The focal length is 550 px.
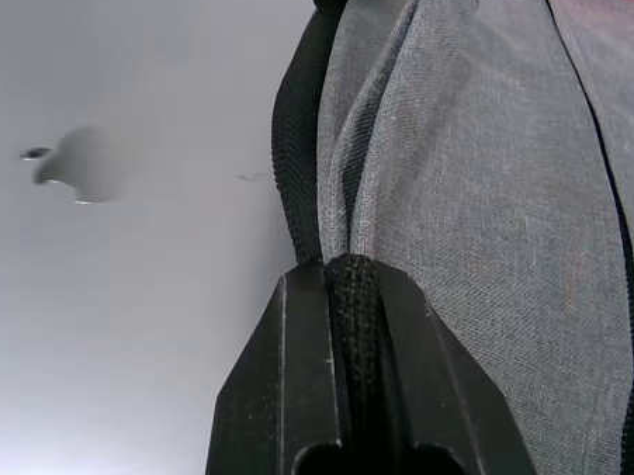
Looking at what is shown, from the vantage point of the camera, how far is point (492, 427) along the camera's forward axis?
0.063 meters

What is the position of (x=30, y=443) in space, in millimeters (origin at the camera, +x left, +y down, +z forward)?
(63, 45, 118)

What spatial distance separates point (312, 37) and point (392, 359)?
0.097 meters

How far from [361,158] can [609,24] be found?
0.815ft

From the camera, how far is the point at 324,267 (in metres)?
0.086

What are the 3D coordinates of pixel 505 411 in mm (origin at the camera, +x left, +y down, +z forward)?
(-22, 20, 66)

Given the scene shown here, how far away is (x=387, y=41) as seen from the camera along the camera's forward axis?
0.396 ft

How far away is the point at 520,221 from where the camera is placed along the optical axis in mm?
131

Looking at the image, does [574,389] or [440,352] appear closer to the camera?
[440,352]

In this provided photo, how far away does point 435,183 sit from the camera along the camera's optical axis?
12.7 centimetres

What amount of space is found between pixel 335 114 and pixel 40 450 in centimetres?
9.6

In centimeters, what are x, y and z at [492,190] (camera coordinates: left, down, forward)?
(-4.2, -1.1, 13.5)

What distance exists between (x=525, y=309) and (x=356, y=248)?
4.5 cm

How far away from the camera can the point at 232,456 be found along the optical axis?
58 millimetres

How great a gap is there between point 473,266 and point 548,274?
20mm

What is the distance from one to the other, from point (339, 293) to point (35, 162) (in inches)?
5.09

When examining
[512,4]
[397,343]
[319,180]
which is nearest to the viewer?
[397,343]

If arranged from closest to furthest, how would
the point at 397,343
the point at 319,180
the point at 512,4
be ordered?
the point at 397,343 < the point at 319,180 < the point at 512,4

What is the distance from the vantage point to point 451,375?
6.7 centimetres

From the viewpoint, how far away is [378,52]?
0.122 meters

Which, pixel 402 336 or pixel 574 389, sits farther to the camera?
pixel 574 389

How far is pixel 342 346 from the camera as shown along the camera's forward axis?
7.2 centimetres

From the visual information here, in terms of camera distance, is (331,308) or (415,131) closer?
(331,308)
